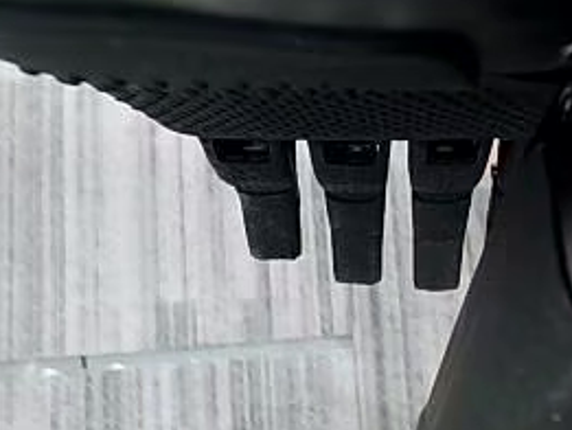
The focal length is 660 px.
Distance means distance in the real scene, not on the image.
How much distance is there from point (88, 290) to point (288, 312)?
0.580 ft

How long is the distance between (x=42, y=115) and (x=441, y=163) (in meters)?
0.621

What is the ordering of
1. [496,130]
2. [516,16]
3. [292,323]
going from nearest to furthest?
1. [516,16]
2. [496,130]
3. [292,323]

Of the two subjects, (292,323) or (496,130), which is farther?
(292,323)

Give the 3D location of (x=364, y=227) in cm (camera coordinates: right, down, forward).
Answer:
(2.0, 0.3, 16.7)

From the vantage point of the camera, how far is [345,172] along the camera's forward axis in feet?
0.448

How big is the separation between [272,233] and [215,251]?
478 mm

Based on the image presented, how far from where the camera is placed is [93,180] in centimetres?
66.2

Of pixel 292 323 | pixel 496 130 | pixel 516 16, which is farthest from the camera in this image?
pixel 292 323

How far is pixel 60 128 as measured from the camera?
676mm

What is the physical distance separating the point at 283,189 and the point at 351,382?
0.483m

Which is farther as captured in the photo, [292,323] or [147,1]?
[292,323]

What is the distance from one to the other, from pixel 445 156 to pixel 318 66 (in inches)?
2.06

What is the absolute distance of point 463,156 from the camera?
11.1 centimetres

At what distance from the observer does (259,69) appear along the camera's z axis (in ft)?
0.224

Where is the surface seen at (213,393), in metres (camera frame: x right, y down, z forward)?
(-0.062, 0.160, 0.607)

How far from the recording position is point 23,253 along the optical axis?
25.51 inches

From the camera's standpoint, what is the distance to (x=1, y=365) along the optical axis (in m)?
0.624

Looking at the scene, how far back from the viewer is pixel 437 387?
0.076 metres

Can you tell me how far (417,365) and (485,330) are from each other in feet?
1.833

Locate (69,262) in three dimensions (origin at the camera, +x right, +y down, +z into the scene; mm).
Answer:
(-189, 44, 644)

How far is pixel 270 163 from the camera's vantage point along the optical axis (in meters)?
0.134
